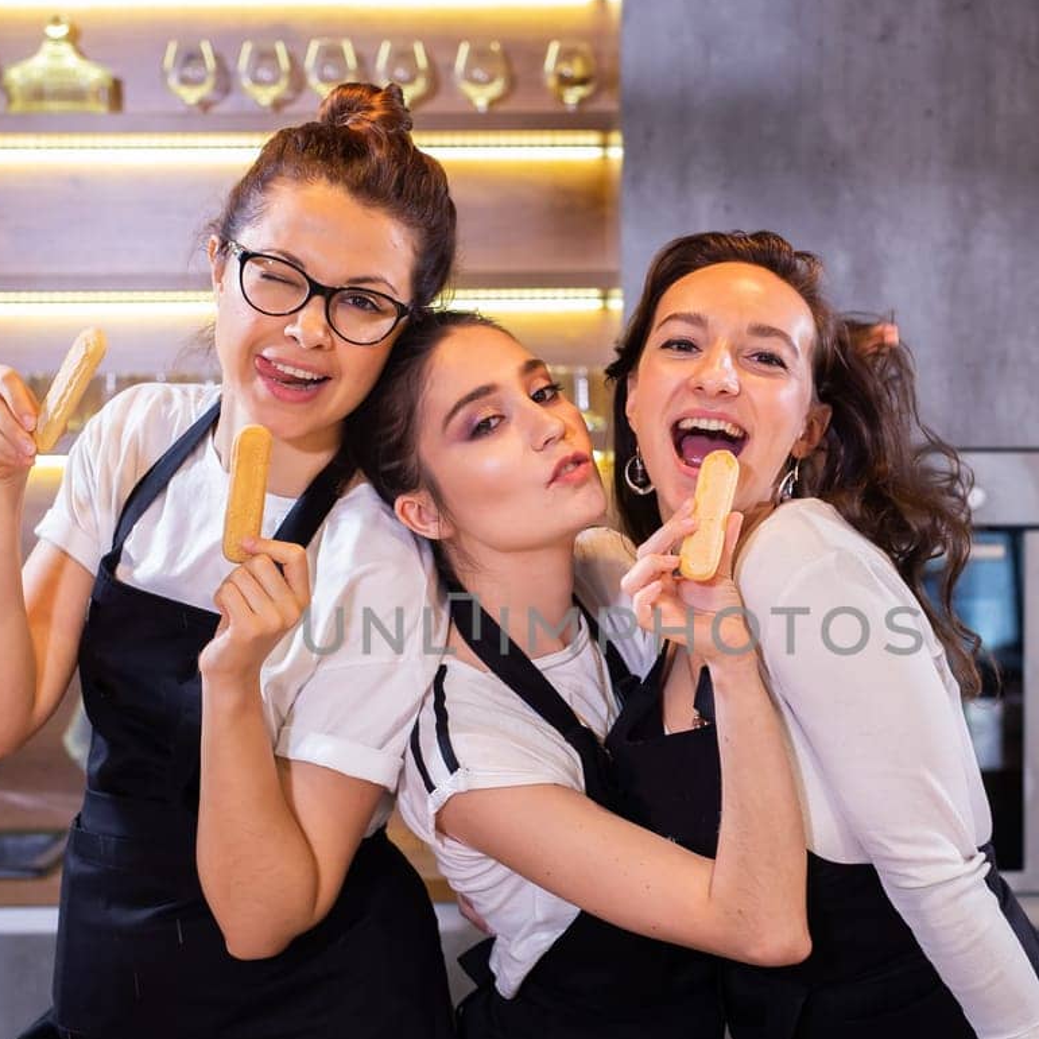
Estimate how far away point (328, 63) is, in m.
3.62
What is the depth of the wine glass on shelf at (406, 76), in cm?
371.1
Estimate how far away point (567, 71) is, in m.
3.71
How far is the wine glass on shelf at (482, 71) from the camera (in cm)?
371.9
